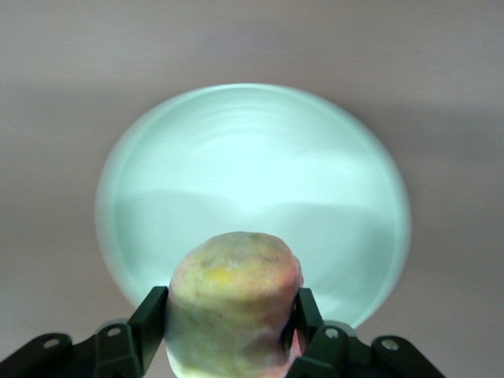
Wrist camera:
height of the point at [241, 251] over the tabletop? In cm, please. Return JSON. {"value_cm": 10.9}
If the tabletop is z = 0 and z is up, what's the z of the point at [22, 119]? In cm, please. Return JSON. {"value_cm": 0.0}
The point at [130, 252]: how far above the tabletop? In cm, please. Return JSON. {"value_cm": 1.8}
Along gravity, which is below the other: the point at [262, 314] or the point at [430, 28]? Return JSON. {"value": "point at [430, 28]"}
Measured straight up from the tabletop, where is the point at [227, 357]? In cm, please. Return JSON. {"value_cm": 13.5}
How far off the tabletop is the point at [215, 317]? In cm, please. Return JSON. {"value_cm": 12.9}
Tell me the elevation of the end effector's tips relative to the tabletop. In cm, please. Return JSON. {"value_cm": 9.3}
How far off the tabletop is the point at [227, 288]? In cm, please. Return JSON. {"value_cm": 12.4}
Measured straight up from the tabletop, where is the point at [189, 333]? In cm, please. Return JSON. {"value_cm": 13.0}
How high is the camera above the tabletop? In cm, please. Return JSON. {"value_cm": 22.8}
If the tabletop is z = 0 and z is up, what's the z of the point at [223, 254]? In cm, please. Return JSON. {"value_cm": 11.1}
